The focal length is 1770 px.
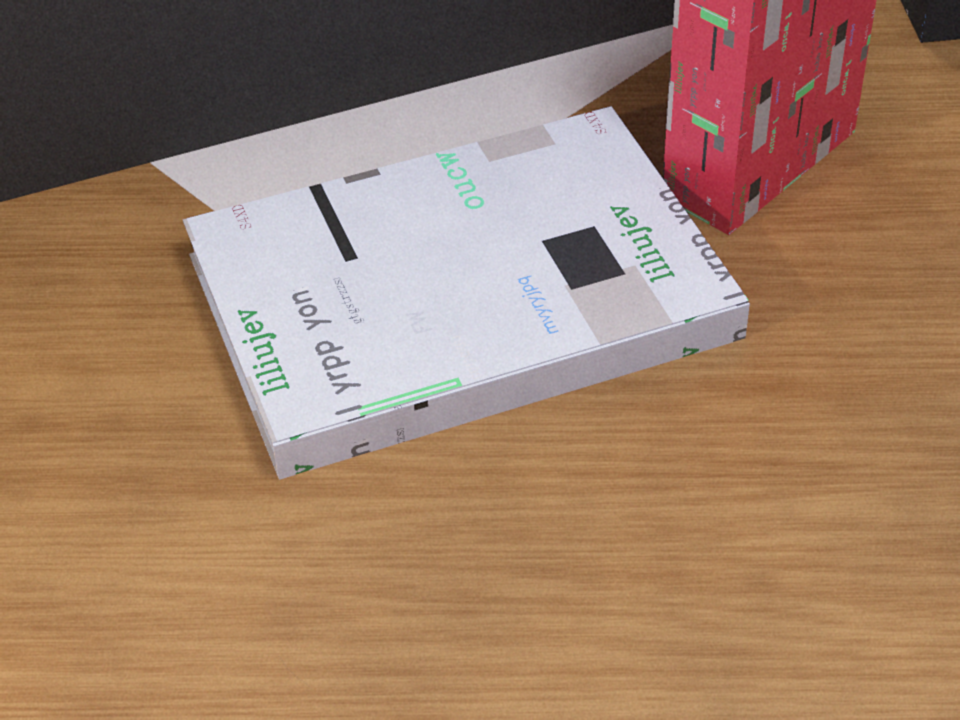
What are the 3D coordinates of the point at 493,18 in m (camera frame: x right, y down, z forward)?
(0.006, -0.154, 0.797)

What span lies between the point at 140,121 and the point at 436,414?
0.207m

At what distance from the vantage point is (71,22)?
0.716m

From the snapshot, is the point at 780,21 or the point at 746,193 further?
the point at 746,193

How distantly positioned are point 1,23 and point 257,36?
0.356 feet

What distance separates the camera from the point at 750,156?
714mm

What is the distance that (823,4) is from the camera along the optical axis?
0.696m

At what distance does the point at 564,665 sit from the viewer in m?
0.592

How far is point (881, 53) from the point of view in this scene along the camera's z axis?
2.694 feet

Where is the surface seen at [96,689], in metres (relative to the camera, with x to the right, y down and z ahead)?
(-0.128, 0.110, 0.590)

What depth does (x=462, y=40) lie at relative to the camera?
798 mm

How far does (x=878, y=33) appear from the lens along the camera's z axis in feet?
2.730

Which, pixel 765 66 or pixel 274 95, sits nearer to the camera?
pixel 765 66

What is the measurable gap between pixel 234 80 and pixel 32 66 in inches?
3.46

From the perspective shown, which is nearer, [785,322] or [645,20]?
[785,322]

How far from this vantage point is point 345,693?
58.7 centimetres

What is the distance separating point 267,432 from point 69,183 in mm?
179
